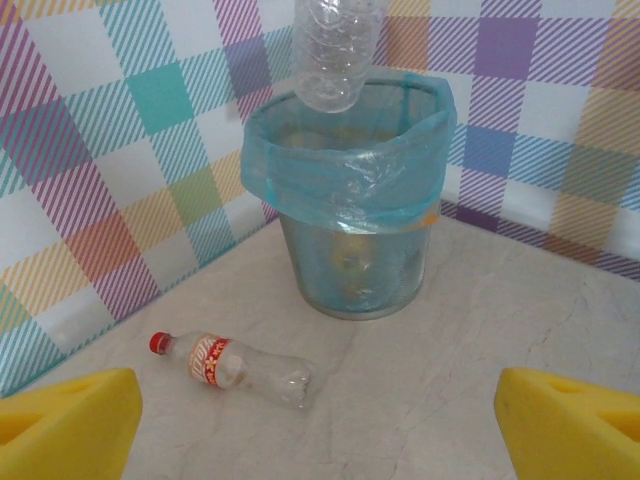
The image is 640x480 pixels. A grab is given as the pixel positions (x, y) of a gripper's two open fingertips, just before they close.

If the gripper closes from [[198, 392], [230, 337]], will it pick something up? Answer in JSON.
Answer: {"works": true}

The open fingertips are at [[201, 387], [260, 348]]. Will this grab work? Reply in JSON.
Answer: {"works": true}

